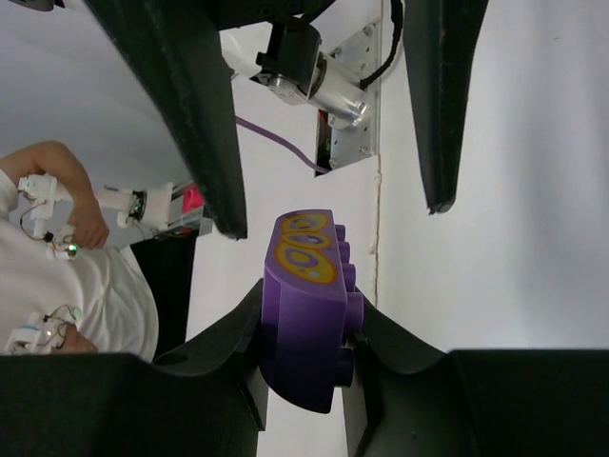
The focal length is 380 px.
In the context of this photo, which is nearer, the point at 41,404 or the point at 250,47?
the point at 41,404

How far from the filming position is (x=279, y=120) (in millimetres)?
699

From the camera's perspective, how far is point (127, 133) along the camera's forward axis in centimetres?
141.4

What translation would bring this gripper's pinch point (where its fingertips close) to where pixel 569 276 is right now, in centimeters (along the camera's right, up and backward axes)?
(20.6, -1.3, -14.2)

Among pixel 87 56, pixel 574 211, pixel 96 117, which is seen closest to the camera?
pixel 574 211

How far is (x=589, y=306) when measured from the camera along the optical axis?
278mm

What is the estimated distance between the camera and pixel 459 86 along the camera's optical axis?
0.087 m

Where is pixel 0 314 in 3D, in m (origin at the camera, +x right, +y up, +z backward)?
(-0.697, -0.182, -0.829)

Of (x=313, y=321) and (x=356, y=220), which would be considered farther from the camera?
(x=356, y=220)

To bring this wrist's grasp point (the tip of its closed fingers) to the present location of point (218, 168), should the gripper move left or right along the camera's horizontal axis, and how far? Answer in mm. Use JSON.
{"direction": "left", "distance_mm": 23}

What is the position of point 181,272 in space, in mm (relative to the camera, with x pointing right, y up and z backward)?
(-364, -110, -1044)

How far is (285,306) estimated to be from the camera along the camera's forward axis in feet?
0.272

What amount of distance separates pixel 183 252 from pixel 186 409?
105.7 centimetres

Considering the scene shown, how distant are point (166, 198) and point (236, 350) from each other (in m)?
1.120

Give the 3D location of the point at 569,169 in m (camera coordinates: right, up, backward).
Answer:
(0.211, 0.052, -0.303)

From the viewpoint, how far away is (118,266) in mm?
1063

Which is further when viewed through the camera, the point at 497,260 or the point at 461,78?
the point at 497,260

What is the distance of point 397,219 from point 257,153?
0.400 metres

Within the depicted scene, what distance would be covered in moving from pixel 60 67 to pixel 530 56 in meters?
1.237

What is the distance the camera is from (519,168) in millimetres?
336

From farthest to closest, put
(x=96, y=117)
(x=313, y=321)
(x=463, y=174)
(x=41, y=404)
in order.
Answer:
(x=96, y=117)
(x=463, y=174)
(x=313, y=321)
(x=41, y=404)

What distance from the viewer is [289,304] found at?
83 mm

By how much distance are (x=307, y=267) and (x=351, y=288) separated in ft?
0.054

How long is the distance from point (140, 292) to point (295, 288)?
1.094 metres

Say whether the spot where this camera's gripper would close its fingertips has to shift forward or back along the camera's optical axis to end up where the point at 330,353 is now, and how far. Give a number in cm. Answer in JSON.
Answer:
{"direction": "back", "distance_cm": 6.4}

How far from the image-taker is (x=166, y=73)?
0.087 meters

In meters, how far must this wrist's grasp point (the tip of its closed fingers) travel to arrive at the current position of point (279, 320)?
0.064
